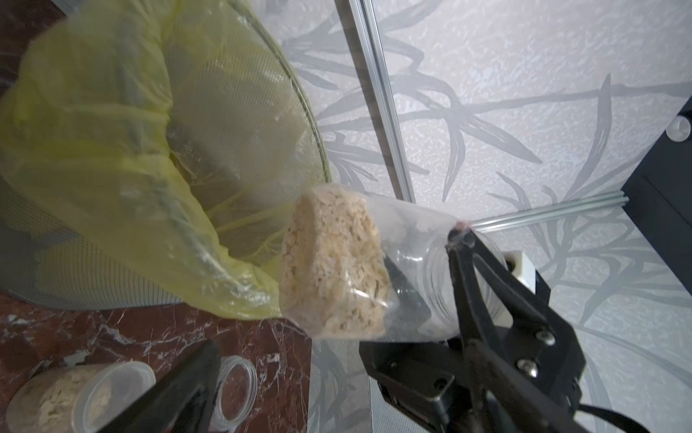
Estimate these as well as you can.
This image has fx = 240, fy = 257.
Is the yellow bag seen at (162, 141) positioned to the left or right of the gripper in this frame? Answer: left
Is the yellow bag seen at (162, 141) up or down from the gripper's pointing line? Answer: up
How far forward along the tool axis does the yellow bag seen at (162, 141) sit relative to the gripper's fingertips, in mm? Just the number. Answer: 59
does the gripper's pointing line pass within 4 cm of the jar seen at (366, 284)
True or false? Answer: True.
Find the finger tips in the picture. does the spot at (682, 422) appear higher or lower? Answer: Lower.
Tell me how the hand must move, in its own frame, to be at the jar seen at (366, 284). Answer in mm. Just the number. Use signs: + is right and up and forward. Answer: [9, 21, 13]
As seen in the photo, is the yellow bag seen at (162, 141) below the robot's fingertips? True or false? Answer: False.
